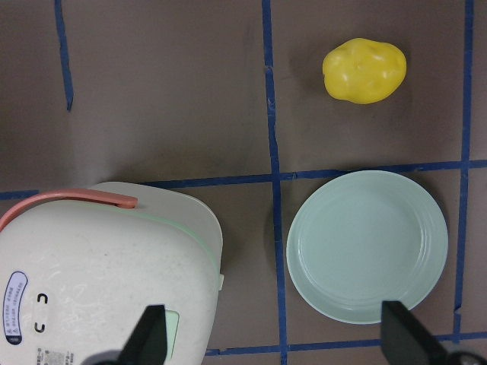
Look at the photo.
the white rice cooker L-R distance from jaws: Left by 5 inches
